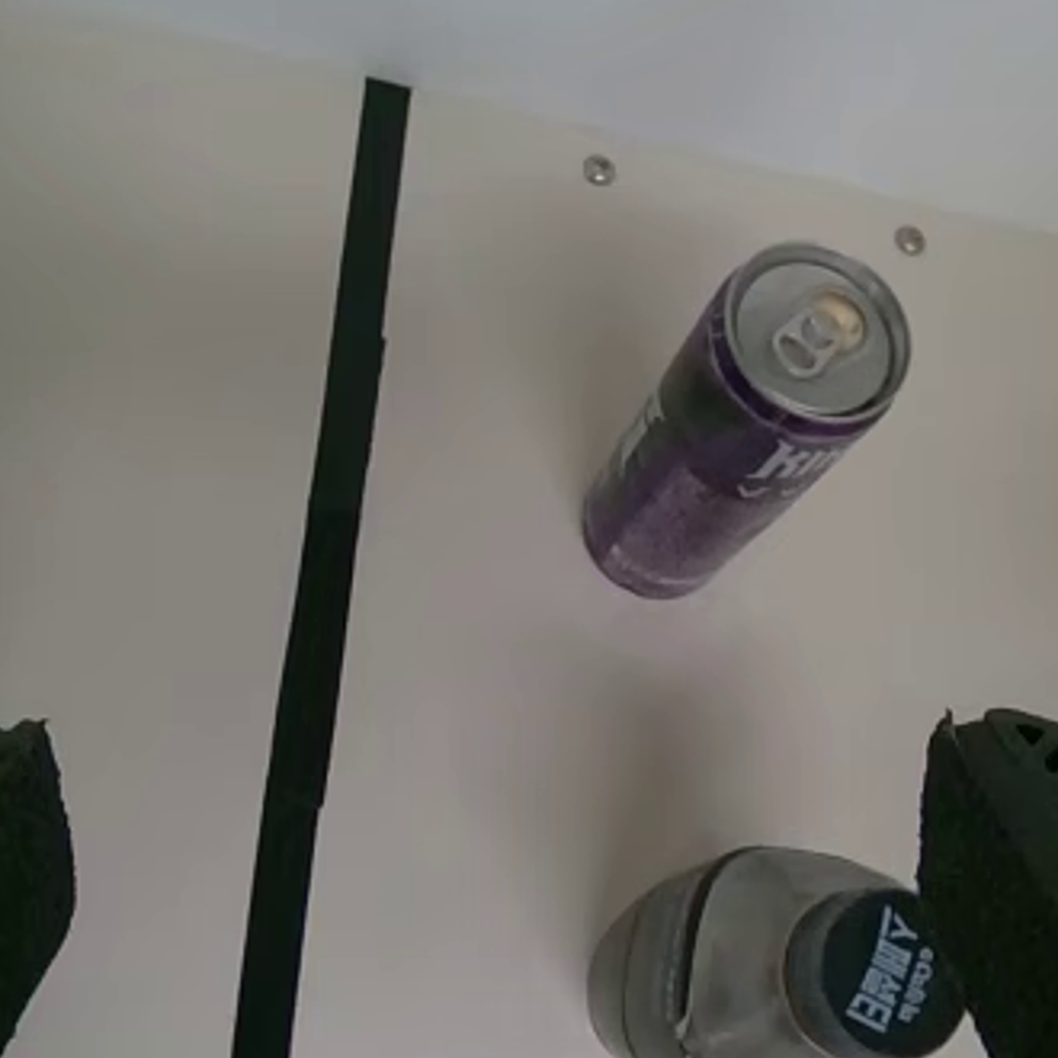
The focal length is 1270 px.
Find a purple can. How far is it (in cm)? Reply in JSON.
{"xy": [793, 360], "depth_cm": 33.7}
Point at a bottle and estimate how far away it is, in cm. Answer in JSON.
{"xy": [780, 979], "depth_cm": 30.0}
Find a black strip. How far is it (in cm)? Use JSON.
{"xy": [302, 745], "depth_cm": 42.8}
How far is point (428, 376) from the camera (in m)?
0.474
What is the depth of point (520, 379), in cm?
48.3
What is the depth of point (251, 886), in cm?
41.3
